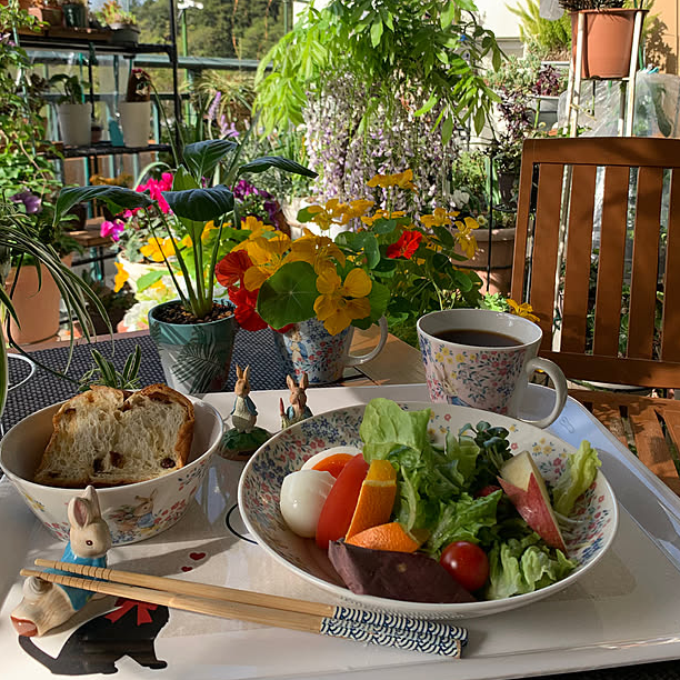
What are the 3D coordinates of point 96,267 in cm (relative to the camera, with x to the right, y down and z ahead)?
(-124, -37, 341)

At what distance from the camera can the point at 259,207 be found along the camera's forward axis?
2645 mm

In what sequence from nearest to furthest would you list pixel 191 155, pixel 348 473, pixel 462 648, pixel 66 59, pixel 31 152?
pixel 462 648
pixel 348 473
pixel 191 155
pixel 31 152
pixel 66 59

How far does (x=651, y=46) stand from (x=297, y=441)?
3.84 m

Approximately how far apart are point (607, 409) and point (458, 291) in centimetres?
35

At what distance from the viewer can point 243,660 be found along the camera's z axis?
1.38 feet

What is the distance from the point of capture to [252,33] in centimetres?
478

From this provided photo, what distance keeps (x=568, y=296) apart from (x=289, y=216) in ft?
7.42

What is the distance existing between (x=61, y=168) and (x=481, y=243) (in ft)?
7.13

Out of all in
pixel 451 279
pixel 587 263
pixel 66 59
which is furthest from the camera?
pixel 66 59

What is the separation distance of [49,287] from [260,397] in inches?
78.5

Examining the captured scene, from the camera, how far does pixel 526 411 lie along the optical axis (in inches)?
33.2

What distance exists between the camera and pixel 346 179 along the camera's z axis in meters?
2.77

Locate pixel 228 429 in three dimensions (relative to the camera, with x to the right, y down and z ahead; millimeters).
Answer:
(-124, 99, 739)

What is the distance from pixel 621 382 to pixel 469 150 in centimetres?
306

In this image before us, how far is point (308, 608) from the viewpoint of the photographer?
17.5 inches

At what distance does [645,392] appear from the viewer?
2474 mm

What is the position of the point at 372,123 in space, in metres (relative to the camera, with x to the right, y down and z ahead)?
(0.13, -0.86, 2.65)

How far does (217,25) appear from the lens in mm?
4639

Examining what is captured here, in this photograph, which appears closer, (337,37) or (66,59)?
(337,37)

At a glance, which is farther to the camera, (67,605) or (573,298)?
(573,298)

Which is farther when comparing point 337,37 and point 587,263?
point 337,37

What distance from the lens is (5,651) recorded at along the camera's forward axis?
1.37 ft
